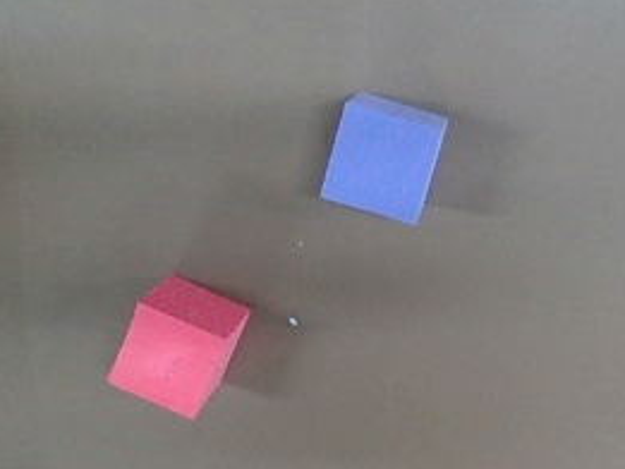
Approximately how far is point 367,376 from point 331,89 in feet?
0.654

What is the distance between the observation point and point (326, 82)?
1.983ft

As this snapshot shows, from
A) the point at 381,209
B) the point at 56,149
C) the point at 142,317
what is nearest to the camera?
the point at 381,209

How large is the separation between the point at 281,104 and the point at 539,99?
16.7 cm

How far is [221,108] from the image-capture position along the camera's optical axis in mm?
624

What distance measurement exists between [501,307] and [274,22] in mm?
238

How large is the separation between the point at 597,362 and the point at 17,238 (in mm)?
405

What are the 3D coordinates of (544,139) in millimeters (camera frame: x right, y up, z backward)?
(149, 61, -583)

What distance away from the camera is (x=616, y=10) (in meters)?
0.554

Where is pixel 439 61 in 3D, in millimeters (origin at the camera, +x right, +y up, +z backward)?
(81, 110, -585)

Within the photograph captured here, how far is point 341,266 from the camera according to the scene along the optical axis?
0.634 meters

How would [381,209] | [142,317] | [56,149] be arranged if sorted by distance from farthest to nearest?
[56,149]
[142,317]
[381,209]

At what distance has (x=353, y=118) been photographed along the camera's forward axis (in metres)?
0.549

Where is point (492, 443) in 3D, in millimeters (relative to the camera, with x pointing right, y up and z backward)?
(126, -148, -643)

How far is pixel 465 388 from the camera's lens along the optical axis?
2.090 ft

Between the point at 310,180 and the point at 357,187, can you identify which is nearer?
the point at 357,187

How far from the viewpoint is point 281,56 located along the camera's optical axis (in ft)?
1.989

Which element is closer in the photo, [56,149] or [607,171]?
[607,171]

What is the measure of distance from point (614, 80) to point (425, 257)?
0.170 meters

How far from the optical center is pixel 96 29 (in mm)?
628

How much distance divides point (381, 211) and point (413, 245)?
70mm

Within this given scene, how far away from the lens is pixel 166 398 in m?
0.618

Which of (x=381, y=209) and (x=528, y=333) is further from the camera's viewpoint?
(x=528, y=333)
